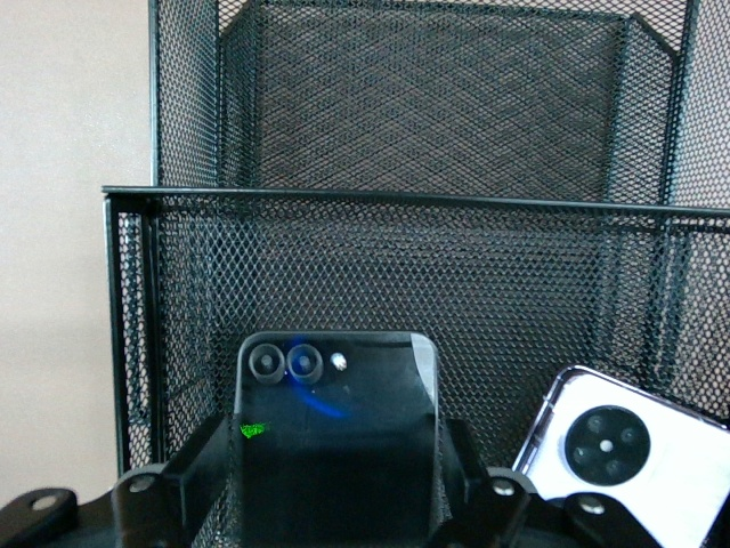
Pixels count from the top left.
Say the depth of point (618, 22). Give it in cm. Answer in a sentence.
Looking through the camera, point (618, 22) is about 28.0 centimeters away.
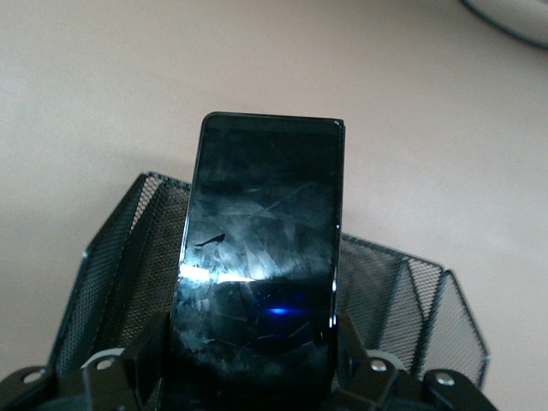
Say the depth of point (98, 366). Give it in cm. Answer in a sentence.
Looking through the camera, point (98, 366) is about 10.8 centimeters away.
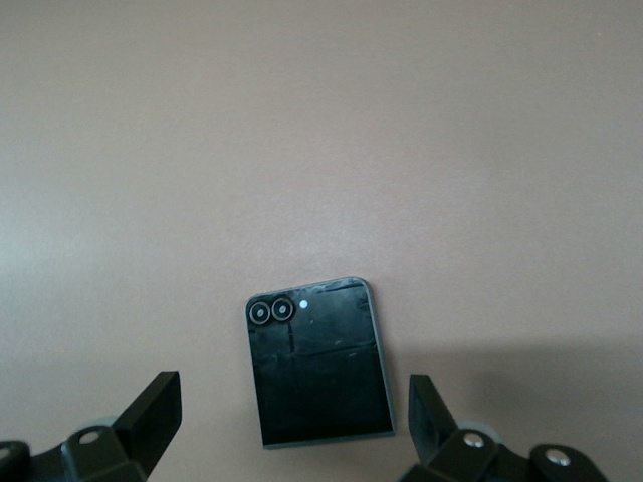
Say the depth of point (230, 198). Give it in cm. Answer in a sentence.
Looking through the camera, point (230, 198) is about 25.3 centimeters away.
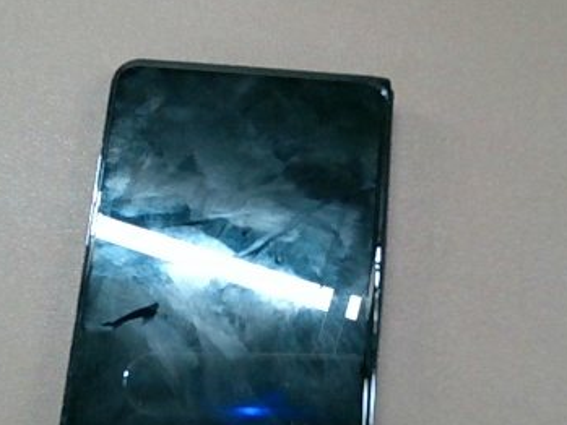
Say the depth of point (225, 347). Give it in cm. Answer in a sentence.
Looking through the camera, point (225, 347) is about 14.4 centimeters away.
